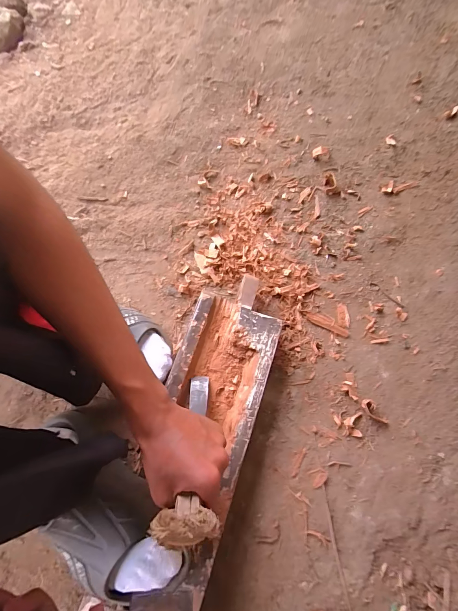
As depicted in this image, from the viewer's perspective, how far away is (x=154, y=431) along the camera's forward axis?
326mm

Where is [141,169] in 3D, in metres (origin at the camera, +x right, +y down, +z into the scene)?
(-0.171, -0.264, 0.597)

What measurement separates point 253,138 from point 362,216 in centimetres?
26.4

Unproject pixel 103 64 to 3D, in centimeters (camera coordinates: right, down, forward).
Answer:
(-26.7, -51.3, 65.4)

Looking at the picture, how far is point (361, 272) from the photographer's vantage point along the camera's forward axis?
0.535m

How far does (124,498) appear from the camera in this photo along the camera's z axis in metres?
0.366

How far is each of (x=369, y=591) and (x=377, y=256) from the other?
1.638 feet

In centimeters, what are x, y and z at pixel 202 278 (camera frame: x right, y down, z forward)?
(-4.7, -4.7, 54.1)

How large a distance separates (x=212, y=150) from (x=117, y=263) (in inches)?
11.48

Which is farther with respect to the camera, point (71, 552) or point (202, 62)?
point (202, 62)

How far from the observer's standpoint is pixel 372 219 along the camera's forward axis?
0.556m

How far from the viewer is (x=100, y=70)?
64.7 cm

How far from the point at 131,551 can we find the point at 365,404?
14.25 inches

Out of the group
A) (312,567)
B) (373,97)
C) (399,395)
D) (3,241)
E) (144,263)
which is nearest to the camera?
(3,241)

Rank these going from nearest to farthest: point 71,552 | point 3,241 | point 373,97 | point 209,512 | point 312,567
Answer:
point 3,241
point 209,512
point 71,552
point 312,567
point 373,97

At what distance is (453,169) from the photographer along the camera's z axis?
56.8cm

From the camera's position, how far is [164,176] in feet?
1.965

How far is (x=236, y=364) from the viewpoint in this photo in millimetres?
462

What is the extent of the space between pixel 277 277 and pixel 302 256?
6.1 cm

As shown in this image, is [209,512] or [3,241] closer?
[3,241]

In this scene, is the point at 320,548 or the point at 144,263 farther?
the point at 144,263

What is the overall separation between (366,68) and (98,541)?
0.906m

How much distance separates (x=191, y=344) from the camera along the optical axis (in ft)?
1.487
